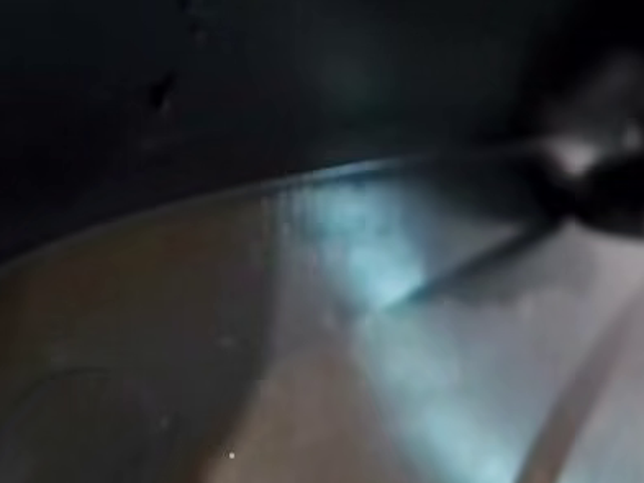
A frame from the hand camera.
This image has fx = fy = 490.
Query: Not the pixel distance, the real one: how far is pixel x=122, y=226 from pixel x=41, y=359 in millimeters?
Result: 20
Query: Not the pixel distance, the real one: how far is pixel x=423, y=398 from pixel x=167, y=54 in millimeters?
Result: 80
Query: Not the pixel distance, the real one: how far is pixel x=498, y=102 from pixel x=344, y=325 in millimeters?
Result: 52
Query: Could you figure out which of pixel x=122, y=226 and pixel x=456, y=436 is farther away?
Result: pixel x=456, y=436
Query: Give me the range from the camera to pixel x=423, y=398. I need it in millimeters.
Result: 96
